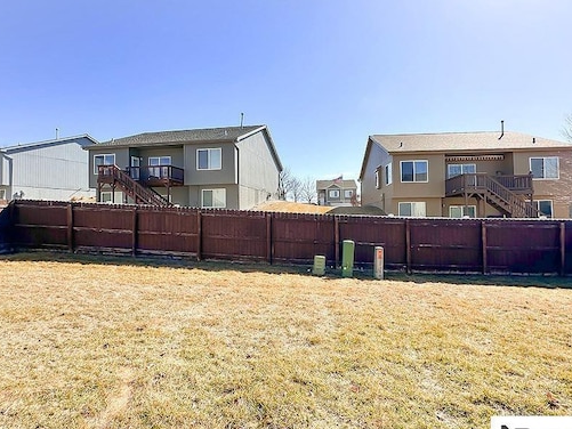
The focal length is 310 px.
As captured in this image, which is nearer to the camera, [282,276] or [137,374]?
[137,374]

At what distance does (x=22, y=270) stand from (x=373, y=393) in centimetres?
936

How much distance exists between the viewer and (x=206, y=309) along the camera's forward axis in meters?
5.56

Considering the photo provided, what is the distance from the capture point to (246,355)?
12.3 feet

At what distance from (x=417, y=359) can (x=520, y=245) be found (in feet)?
26.6

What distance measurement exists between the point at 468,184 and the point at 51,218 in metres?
19.8

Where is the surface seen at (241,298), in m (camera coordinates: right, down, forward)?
(-0.90, 1.72, 6.33)

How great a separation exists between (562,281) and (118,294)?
11.6 metres

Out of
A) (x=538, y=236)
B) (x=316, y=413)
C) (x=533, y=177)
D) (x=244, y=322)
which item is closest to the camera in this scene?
(x=316, y=413)

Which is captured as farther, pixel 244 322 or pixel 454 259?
pixel 454 259

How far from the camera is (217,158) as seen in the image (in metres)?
21.1

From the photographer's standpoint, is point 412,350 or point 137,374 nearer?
point 137,374

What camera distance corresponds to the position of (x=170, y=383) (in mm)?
3110

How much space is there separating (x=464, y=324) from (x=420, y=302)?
134cm

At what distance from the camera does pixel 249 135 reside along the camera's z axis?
22.5 m

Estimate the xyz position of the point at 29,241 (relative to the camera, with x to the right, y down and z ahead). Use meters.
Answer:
(-9.42, 1.00, 11.60)

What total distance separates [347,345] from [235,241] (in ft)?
22.6

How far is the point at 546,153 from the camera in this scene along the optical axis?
60.8 feet

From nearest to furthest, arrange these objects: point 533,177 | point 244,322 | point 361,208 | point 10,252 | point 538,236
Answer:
point 244,322
point 538,236
point 10,252
point 533,177
point 361,208

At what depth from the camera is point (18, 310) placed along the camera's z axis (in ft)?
16.9

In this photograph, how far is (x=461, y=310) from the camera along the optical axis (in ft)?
18.8

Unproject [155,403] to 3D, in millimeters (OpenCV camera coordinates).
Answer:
(-1162, 1693, 2788)

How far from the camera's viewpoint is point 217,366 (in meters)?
3.47
